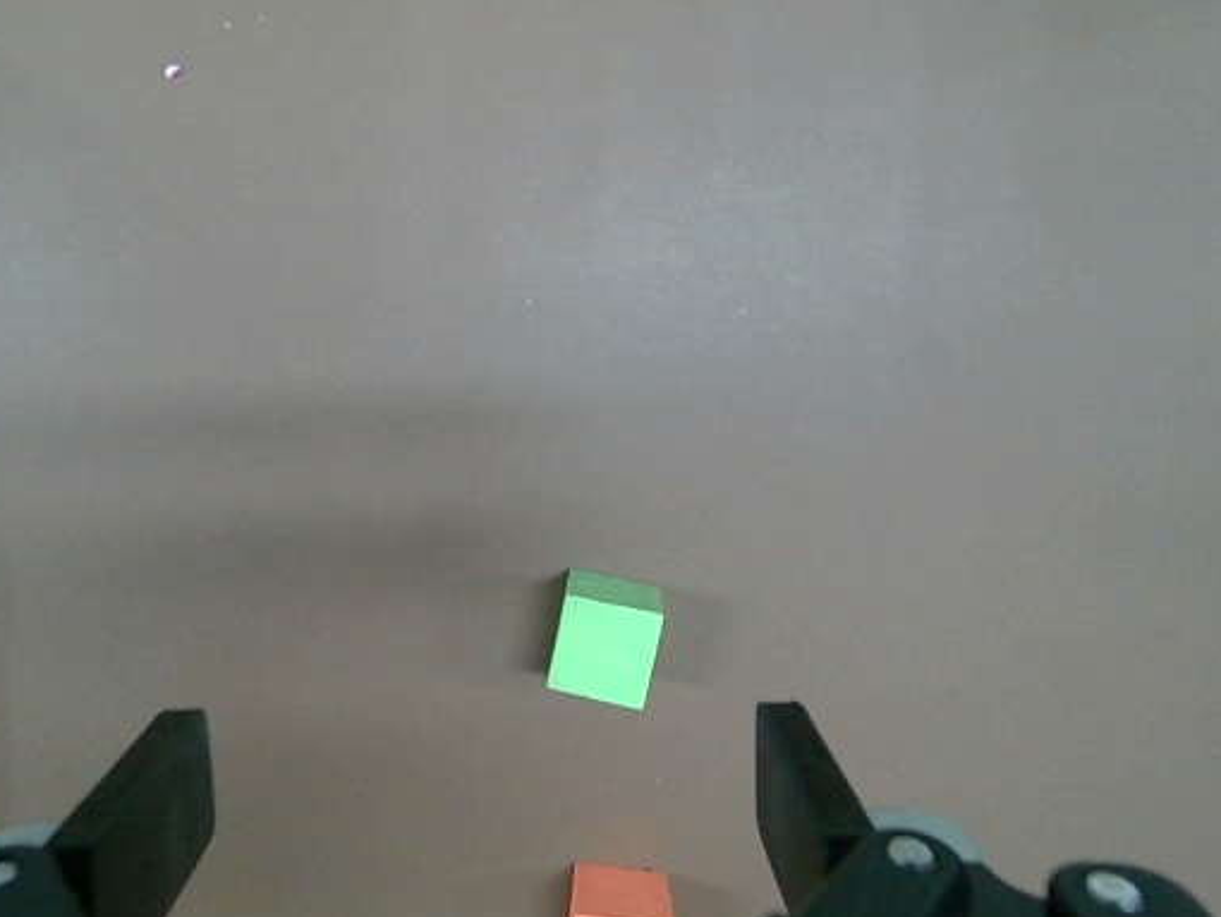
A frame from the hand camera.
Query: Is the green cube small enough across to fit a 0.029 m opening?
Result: No
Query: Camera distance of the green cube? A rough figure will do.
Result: Approx. 0.55 m
